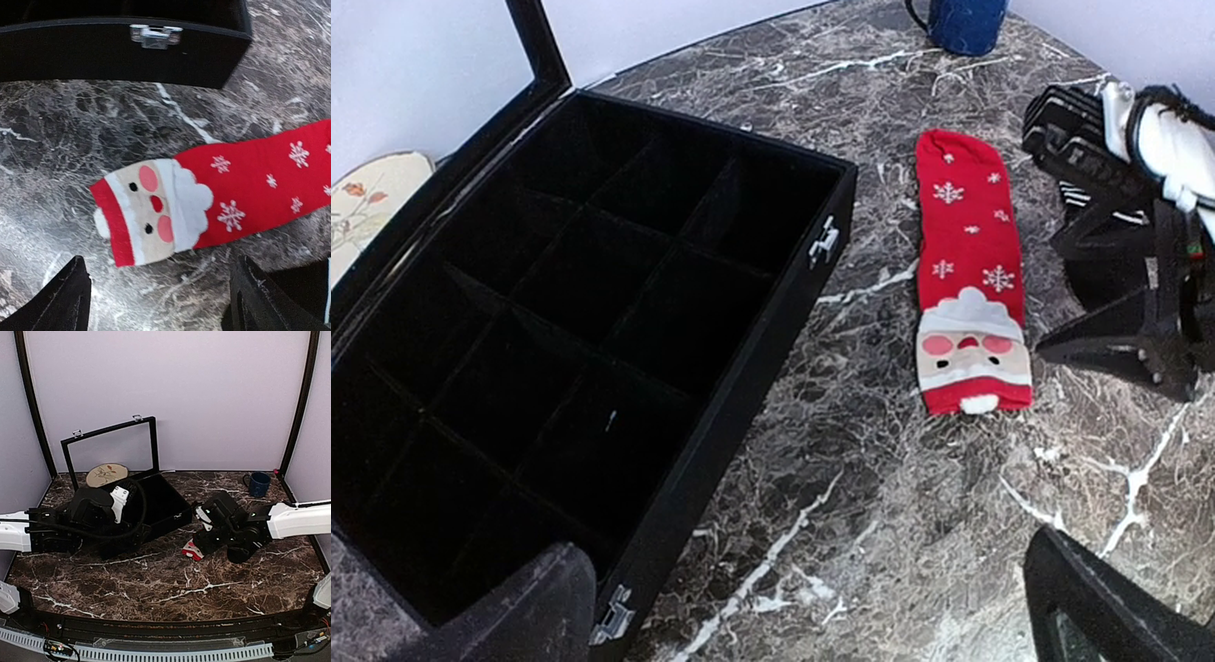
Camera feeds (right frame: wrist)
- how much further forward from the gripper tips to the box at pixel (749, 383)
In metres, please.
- The box at pixel (749, 383) lies ahead of the gripper tips, along the gripper axis, by 0.17 metres.
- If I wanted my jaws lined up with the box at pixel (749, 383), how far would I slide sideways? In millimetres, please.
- The horizontal offset in the image from the tool tip to the box at pixel (749, 383) is 28 millimetres left.
